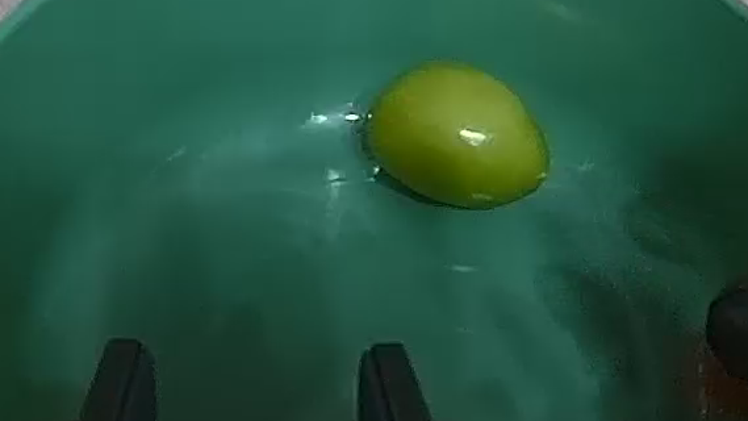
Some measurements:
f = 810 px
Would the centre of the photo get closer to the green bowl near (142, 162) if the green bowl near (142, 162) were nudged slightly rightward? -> yes
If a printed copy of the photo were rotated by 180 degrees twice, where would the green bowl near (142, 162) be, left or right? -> left
